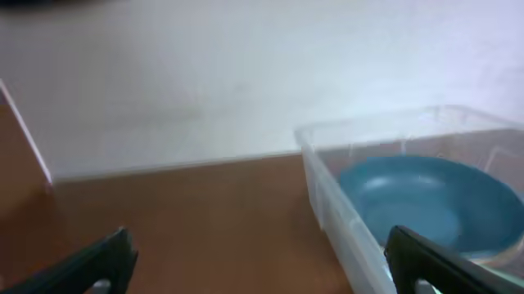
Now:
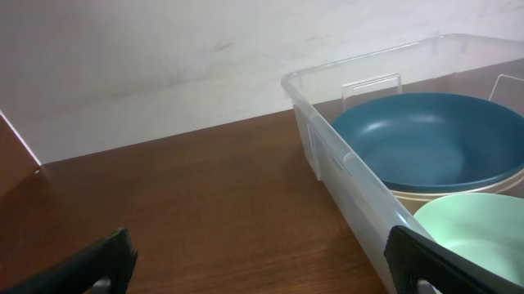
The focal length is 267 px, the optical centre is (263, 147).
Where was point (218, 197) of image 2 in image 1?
[223, 235]
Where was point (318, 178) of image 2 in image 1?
[321, 228]
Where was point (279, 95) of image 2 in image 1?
[289, 139]
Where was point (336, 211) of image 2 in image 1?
[336, 263]
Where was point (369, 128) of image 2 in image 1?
[372, 184]
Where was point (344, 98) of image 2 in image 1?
[351, 149]
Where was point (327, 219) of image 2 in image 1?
[327, 270]
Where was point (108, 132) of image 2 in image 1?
[122, 156]
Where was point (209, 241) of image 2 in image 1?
[212, 280]
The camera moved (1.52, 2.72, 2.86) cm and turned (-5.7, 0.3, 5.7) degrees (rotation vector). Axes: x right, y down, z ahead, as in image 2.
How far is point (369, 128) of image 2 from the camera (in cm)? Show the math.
Same point in image 1: (372, 184)
Lens distortion: small
Corrected for the turn = (372, 184) rotated by (5.7, -0.3, -5.7) degrees = (371, 146)
Shift in y = 146 - 128 = 18 px
Pixels from centre = 146 - 147 = -1 px
Depth = (focal length × move down - pixels from centre × move ahead) / shift = (267 × 2.72 - (-1) × 2.86) / 18 = (726.24 - (-2.86)) / 18 = 729.1 / 18 = 40.5 cm
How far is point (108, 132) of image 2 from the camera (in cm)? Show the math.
Same point in image 1: (122, 156)
Lens distortion: small
Corrected for the turn = (122, 156) rotated by (5.7, -0.3, -5.7) degrees = (121, 144)
Shift in x = 121 - 108 = 13 px
Pixels from centre = 121 - 263 = -142 px
Depth = (focal length × move right - pixels from centre × move ahead) / shift = (267 × 1.52 - (-142) × 2.86) / 13 = (405.84 - (-406.12)) / 13 = 811.96 / 13 = 62.5 cm
